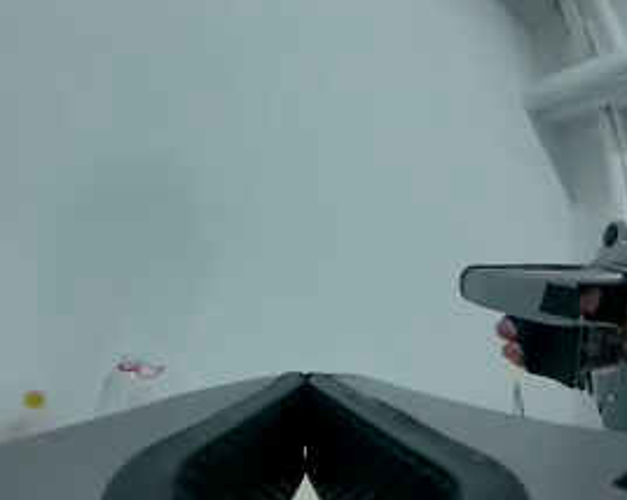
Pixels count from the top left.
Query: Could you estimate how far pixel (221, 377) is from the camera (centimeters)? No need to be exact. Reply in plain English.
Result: In this image, the depth of pixel (221, 377) is roughly 64 cm.
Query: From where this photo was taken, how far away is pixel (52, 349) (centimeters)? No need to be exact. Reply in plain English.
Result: From the viewpoint of this photo, pixel (52, 349) is 48 cm away.
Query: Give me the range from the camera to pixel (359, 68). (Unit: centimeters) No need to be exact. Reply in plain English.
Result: The depth of pixel (359, 68) is 92 cm.
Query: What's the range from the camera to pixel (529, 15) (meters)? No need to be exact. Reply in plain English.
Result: The distance from the camera to pixel (529, 15) is 1.85 m.
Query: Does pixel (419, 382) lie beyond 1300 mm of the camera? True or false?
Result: False.
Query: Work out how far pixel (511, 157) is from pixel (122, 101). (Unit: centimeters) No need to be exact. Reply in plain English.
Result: The Euclidean distance from pixel (511, 157) to pixel (122, 101) measures 150 cm.
